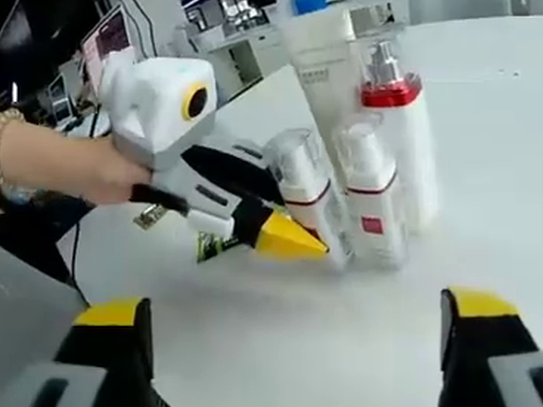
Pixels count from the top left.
<question>how far past the spot at x=101, y=211 is the spot at x=272, y=18, depth-wise
Use centimetres. No need to be exact.</question>
<answer>211</answer>
<question>Looking at this photo, what's the depth of the spot at x=189, y=50 (centimetres)? No need to be exact.</question>
<answer>353</answer>
<question>Which is nearer to the camera, would you say: the spot at x=204, y=210 or the spot at x=388, y=71?</question>
<answer>spot at x=388, y=71</answer>
